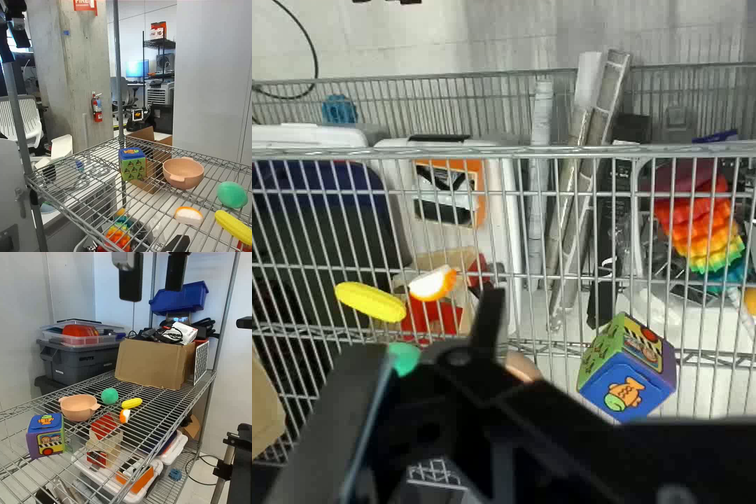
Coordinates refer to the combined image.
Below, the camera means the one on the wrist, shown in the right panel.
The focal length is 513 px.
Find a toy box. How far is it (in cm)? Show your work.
Location: (628, 374)
Edges: (590, 345), (666, 398)
Span in pixels = √((666 - 590)² + (398 - 345)²) = 93 px
True span ≈ 9.7 cm
Distance = focal length · true span / span in pixels = 513 · 9.7 / 93 = 53.5 cm
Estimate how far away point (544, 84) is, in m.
1.115
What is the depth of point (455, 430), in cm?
11.5
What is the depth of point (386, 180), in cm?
101.9
